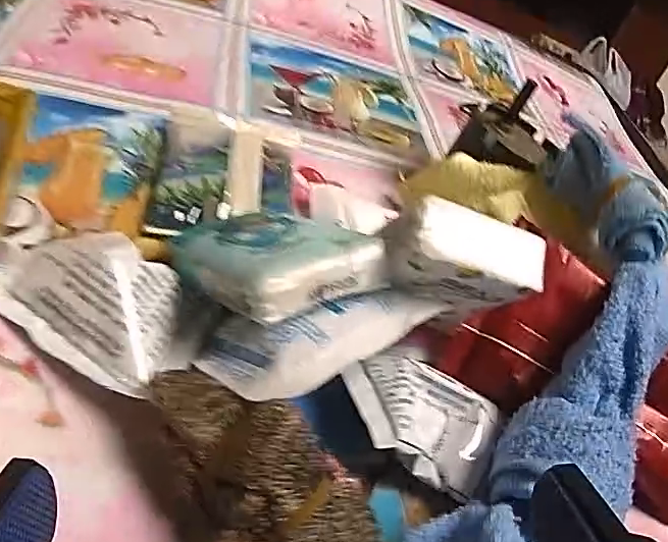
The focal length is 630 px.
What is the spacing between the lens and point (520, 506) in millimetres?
187

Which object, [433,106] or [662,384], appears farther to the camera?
[433,106]

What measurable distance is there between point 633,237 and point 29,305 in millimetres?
241

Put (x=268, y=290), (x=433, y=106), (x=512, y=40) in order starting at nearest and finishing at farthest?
(x=268, y=290) < (x=433, y=106) < (x=512, y=40)

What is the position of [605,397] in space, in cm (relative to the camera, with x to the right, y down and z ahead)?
(10.3, 4.6, 21.9)

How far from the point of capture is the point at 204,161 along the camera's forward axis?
28.5 cm

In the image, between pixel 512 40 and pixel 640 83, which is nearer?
pixel 512 40

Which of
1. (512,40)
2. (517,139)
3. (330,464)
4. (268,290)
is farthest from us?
(512,40)

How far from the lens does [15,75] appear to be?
30.0cm

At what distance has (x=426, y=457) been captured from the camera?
206 millimetres

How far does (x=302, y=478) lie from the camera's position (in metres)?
0.160

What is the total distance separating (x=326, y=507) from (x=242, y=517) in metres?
0.023

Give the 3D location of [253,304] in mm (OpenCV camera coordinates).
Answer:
(-25, 10, 194)

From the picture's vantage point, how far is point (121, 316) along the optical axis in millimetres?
201

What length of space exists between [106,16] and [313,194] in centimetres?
21.5

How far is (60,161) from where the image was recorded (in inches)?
10.66

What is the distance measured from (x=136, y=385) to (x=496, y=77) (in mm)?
493

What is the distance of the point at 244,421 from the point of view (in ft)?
0.557

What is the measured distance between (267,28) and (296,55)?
4.1cm

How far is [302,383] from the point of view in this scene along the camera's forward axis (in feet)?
0.621

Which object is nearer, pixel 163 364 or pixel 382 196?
pixel 163 364

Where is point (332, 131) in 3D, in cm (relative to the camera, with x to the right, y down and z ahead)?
(0.0, -8.5, 37.7)

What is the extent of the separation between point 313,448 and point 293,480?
0.012m
